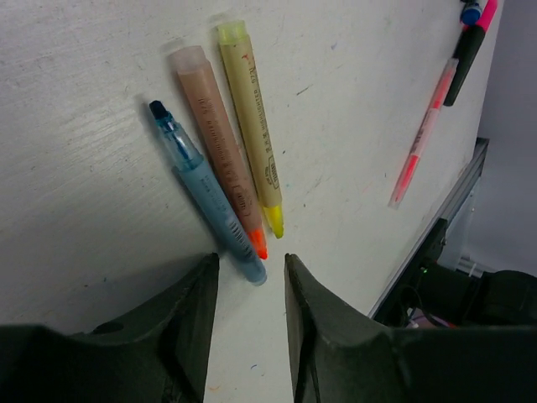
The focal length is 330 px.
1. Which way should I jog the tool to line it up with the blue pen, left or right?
left
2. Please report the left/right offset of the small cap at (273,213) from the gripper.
0.008 meters to the right
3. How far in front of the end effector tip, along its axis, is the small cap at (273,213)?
0.025 meters
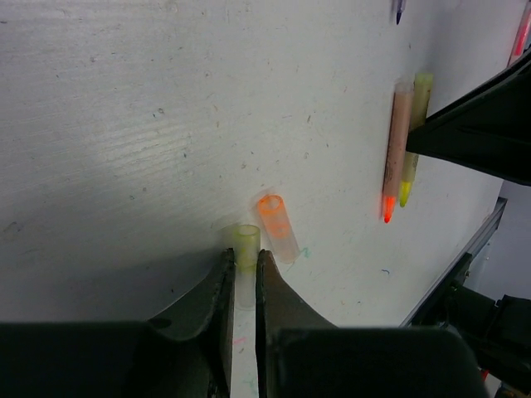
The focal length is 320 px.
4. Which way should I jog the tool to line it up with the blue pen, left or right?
right
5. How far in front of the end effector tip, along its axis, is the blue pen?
0.113 meters
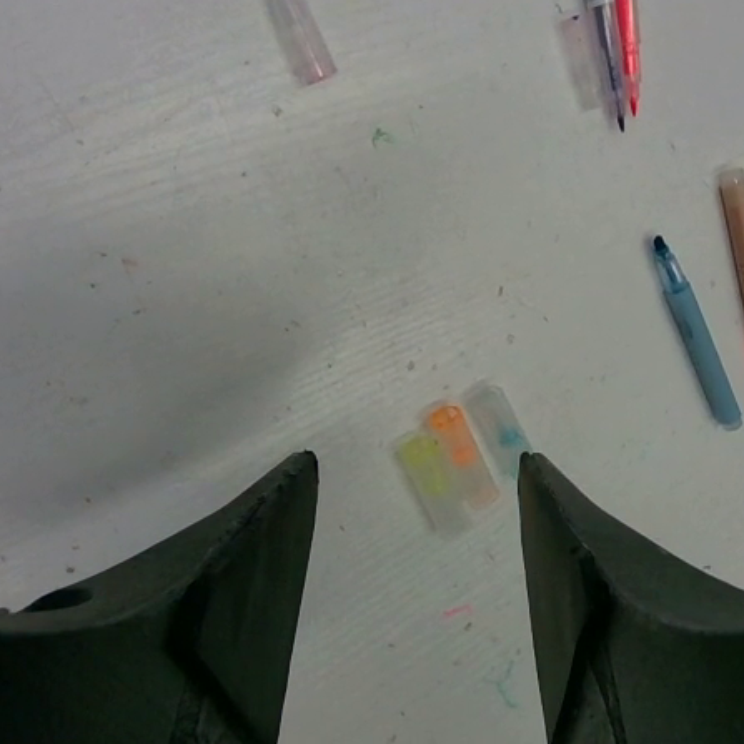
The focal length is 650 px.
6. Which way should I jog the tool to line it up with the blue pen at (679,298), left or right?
right
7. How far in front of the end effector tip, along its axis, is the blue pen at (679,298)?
0.122 meters
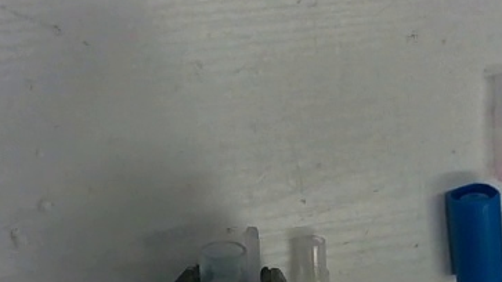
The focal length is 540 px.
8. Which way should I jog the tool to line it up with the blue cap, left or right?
right
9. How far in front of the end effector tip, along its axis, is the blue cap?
0.021 meters
